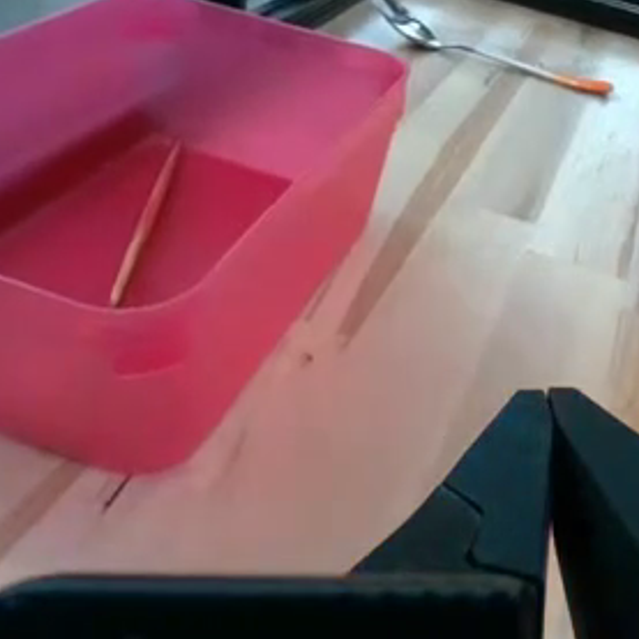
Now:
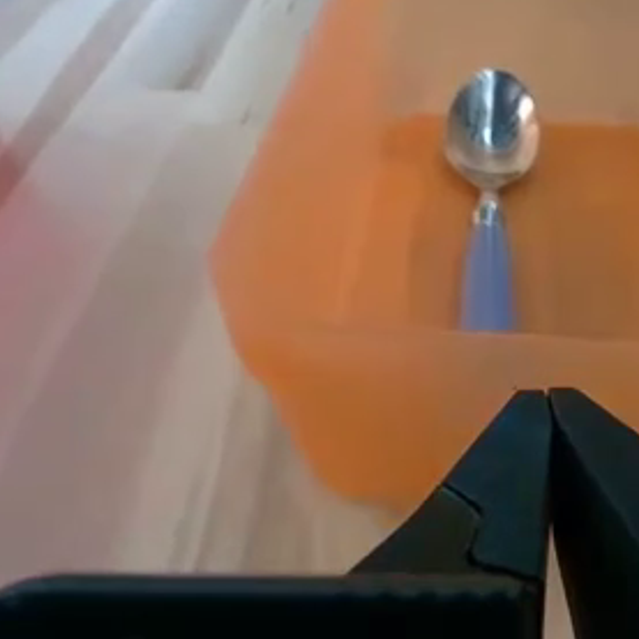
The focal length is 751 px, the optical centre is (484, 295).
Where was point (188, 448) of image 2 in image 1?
hidden
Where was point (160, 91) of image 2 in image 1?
[503, 216]
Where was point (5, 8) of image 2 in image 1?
hidden
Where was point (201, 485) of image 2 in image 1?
hidden
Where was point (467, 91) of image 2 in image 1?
out of view
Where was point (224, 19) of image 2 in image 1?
[547, 165]
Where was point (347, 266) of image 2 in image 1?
out of view
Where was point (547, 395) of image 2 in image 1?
on the gripper
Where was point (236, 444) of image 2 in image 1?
hidden
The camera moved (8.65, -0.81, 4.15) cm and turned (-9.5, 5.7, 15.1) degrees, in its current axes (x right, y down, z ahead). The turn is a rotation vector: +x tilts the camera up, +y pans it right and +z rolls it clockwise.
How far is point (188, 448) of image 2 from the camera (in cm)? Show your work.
Same point in image 1: hidden, so can't triangulate
Depth by eye ≈ 18.4 cm
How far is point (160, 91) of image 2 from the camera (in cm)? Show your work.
Same point in image 1: (503, 216)
Lens distortion: small
Corrected for the turn = (503, 216) rotated by (9.5, -5.7, -15.1) degrees = (389, 95)
Parallax in x = 389 - 160 = 229 px
Pixels from centre = 389 - 484 = -95 px
Depth = (focal length × move right - pixels from centre × move ahead) / parallax = (751 × 8.65 - (-95) × 4.15) / 229 = (6496.15 - (-394.25)) / 229 = 6890.4 / 229 = 30.1 cm
